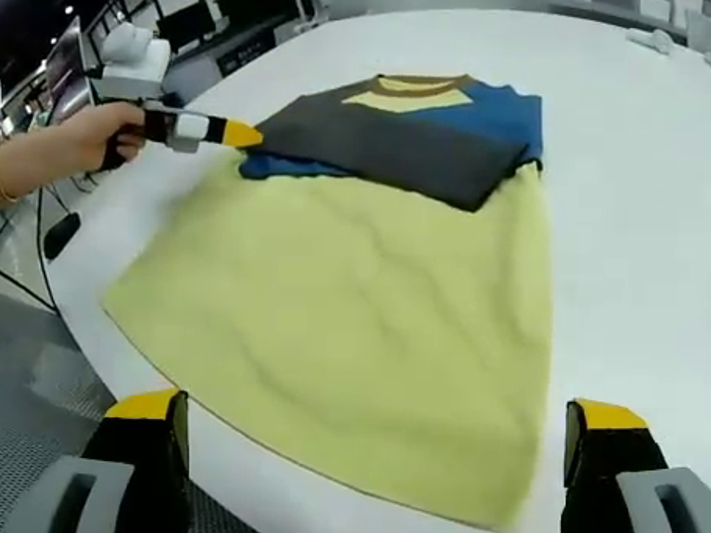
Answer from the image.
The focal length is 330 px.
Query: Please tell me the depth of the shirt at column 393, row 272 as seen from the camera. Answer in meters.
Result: 0.203 meters
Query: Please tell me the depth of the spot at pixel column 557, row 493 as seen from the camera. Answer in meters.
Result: 0.102 meters
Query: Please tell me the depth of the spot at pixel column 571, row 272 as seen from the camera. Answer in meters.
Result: 0.170 meters
